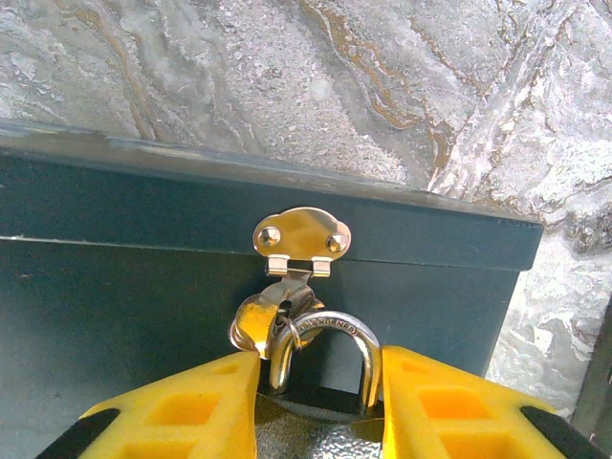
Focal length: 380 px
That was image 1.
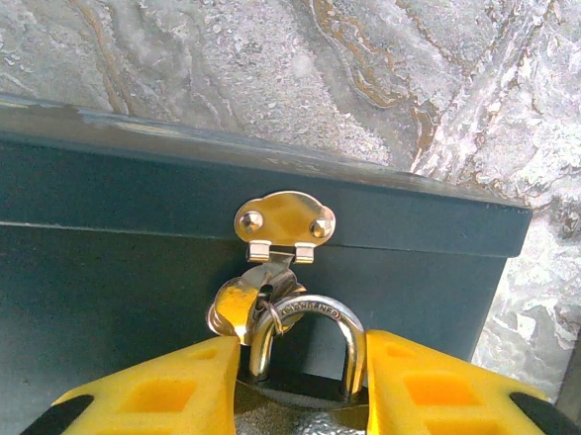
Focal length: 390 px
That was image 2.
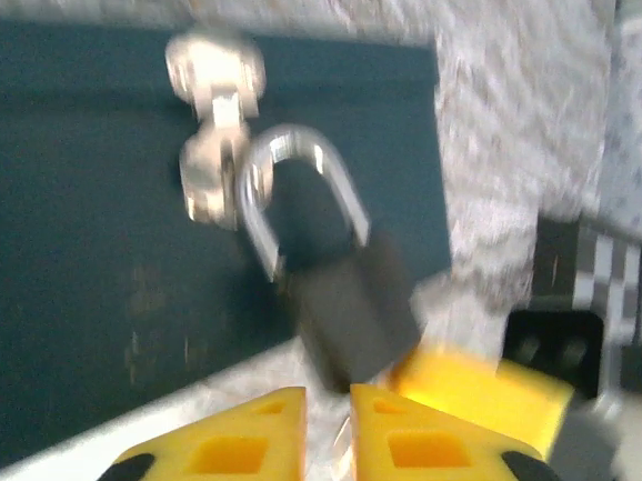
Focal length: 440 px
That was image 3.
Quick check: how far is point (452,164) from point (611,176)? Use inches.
Roughly 15.4 in

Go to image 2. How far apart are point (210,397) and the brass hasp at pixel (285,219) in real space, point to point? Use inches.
Roughly 1.5 in

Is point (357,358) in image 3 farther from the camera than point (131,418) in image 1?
Yes

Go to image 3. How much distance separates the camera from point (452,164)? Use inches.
Roughly 13.9 in

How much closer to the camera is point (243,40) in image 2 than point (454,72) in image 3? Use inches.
6.4 in

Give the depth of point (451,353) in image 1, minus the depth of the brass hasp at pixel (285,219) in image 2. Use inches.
1.4 in

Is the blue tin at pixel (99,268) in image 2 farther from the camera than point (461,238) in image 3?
No

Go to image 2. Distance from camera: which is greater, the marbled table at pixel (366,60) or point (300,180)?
The marbled table at pixel (366,60)

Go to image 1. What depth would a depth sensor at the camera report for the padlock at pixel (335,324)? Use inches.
Roughly 3.2 in

